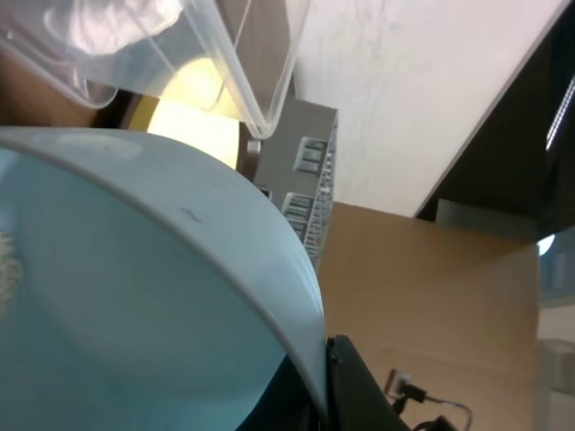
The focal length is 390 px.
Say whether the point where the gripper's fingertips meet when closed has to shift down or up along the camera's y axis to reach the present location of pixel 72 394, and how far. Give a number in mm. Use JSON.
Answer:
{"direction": "down", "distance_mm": 24}

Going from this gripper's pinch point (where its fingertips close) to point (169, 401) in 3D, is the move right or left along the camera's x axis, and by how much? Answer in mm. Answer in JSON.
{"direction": "left", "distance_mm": 47}

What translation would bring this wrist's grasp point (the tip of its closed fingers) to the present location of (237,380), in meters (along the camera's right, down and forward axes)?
(-0.023, 0.021, 0.035)

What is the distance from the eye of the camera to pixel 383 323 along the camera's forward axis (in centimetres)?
114.7

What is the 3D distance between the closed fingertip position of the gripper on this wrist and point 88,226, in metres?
0.07

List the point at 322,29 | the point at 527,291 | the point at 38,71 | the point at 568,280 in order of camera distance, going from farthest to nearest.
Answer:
the point at 568,280 → the point at 527,291 → the point at 322,29 → the point at 38,71

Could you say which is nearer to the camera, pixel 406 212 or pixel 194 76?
pixel 194 76

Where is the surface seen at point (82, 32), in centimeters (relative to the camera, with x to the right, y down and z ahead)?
(-8.9, -7.9, 17.5)

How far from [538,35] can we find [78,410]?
624mm

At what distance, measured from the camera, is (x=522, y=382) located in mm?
1077

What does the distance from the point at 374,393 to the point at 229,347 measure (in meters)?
0.08

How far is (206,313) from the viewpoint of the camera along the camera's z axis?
132 mm

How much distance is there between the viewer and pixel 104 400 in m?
0.13

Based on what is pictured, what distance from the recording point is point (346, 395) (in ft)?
0.20

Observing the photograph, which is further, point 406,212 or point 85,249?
point 406,212

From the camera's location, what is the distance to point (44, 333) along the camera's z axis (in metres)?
0.13

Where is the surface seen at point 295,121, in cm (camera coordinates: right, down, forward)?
(1.4, -14.9, 61.7)

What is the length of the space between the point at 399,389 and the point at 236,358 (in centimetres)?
53.6

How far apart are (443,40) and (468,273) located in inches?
33.61

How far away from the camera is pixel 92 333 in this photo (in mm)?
134

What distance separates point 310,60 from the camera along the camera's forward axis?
65.2 centimetres

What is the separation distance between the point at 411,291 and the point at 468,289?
0.18 meters

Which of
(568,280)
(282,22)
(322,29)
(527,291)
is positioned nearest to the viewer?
(282,22)

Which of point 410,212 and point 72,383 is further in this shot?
point 410,212

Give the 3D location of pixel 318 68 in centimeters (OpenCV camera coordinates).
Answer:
(5.4, -25.3, 66.8)

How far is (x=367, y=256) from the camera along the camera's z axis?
3.955 feet

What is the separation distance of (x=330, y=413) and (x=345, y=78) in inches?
26.57
